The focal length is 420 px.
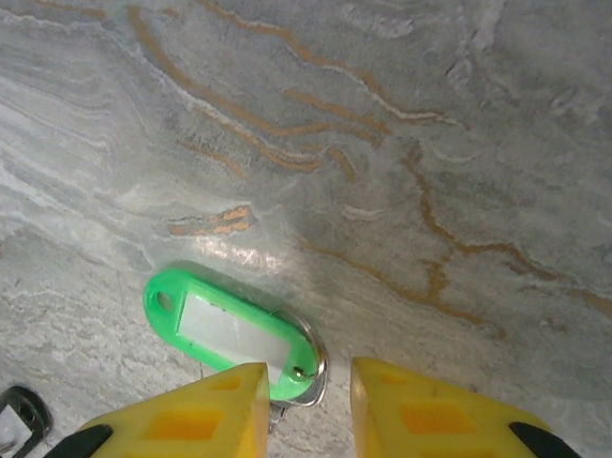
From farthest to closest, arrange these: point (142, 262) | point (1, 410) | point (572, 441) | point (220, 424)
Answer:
point (1, 410)
point (142, 262)
point (572, 441)
point (220, 424)

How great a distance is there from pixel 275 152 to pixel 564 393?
0.257 ft

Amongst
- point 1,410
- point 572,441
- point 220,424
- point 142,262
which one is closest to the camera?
point 220,424

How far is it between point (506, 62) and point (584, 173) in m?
0.02

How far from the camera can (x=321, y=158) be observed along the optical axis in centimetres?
8.6

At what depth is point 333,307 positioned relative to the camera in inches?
3.82

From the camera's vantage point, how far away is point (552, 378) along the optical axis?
8.6 centimetres

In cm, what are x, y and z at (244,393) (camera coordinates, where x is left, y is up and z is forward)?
(1.1, -3.0, 7.6)

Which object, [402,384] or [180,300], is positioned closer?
[402,384]

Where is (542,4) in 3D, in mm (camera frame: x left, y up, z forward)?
(-38, 36, 67)

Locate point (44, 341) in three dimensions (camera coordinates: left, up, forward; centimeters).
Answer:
(8.4, -3.6, 13.4)

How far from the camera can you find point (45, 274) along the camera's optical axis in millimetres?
124

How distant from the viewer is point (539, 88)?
71 mm

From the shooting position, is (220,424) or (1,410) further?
(1,410)

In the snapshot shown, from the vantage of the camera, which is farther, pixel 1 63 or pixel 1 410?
pixel 1 410

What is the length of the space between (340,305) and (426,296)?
0.02 meters

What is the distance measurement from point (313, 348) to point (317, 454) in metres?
0.04

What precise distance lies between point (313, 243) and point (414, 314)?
0.088 feet

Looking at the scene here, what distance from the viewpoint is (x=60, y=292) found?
12.4 cm

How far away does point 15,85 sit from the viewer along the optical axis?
105mm

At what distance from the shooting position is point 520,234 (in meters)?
0.08

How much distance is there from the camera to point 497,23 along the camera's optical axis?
69 millimetres

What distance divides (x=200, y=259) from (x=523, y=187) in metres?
0.07
